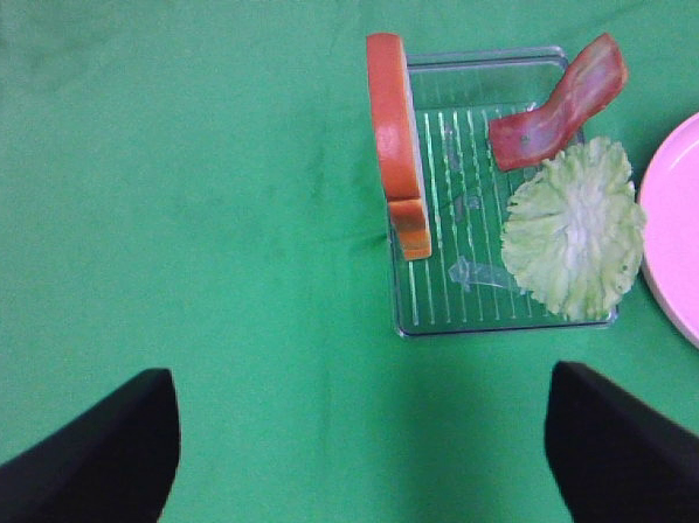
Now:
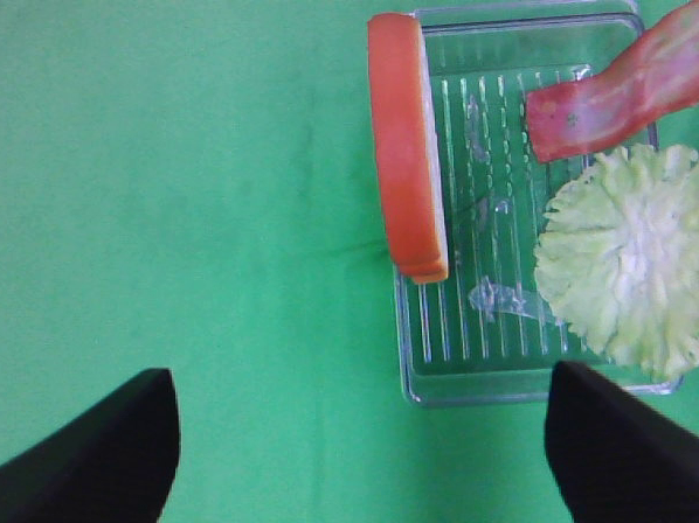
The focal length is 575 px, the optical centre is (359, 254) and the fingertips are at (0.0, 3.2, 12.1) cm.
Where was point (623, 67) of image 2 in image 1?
[557, 94]
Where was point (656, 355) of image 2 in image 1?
[597, 299]
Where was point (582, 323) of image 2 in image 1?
[542, 291]
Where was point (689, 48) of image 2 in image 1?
[597, 70]
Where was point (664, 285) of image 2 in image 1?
[598, 243]
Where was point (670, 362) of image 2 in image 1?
[606, 299]
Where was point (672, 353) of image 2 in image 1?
[607, 291]
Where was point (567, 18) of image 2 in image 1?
[513, 61]
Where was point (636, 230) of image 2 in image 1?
[576, 210]
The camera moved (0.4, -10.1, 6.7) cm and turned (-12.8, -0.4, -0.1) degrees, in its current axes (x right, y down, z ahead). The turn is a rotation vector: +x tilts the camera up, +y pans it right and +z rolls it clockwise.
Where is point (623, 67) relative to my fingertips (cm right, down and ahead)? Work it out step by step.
Match in image 1: (557, 94)
Lens distortion: small
Corrected for the turn = (557, 94) rotated by (12.8, 0.4, 0.1) degrees = (581, -56)
Shift in y = -56 - 67 = -123 px
Pixels from centre = -56 - 254 = -310 px
Depth = (focal length * move down - pixels from centre * move ahead) / shift = (575 * (-10.1) - (-310) * 6.7) / (-123) = (-5807.5 - (-2077)) / (-123) = -3730.5 / (-123) = 30.3 cm
Right of the camera ~ 13.7 cm
Down from the camera ~ -9.8 cm
Offset = (right, down, depth) - fingertips = (13.7, -9.8, 30.3) - (0.0, 3.2, 12.1) = (13.7, -13.0, 18.2) cm
Between the fingers? no
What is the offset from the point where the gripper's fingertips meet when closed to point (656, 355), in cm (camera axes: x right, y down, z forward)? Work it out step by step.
Match in image 1: (597, 299)
Lens distortion: small
Corrected for the turn = (597, 299) rotated by (12.8, 0.4, 0.1) degrees = (604, 170)
Shift in y = 170 - 355 = -185 px
Pixels from centre = 170 - 254 = -84 px
Depth = (focal length * move down - pixels from centre * move ahead) / shift = (575 * (-10.1) - (-84) * 6.7) / (-185) = (-5807.5 - (-562.8)) / (-185) = -5244.7 / (-185) = 28.3 cm
Right of the camera ~ 14.4 cm
Down from the camera ~ 4.9 cm
Offset = (right, down, depth) - fingertips = (14.4, 4.9, 28.3) - (0.0, 3.2, 12.1) = (14.4, 1.7, 16.2) cm
Between the fingers? no
